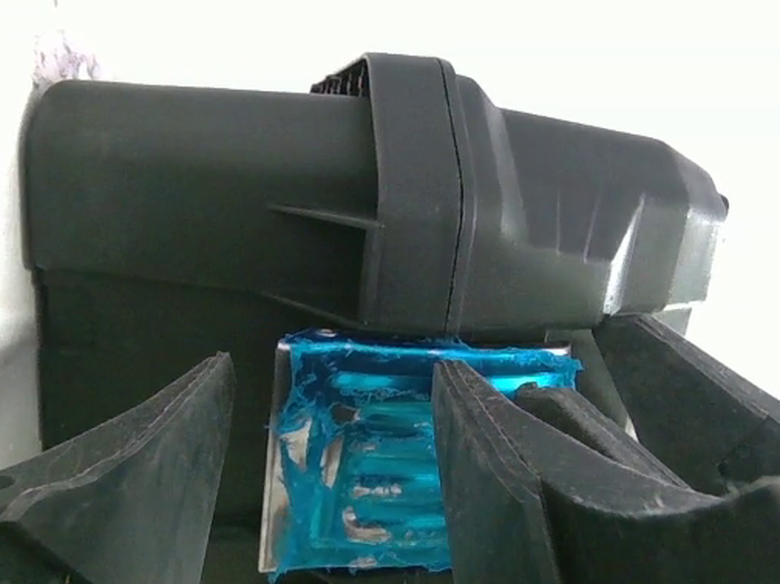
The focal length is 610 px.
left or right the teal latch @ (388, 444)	right
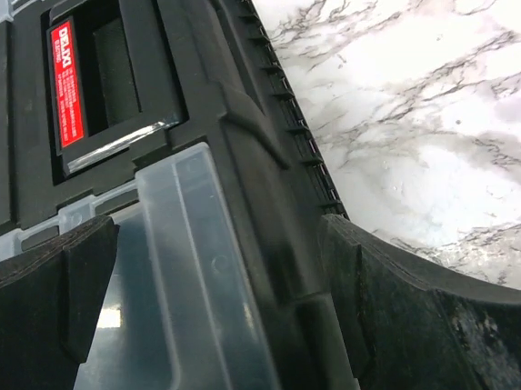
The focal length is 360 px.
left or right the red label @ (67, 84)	left
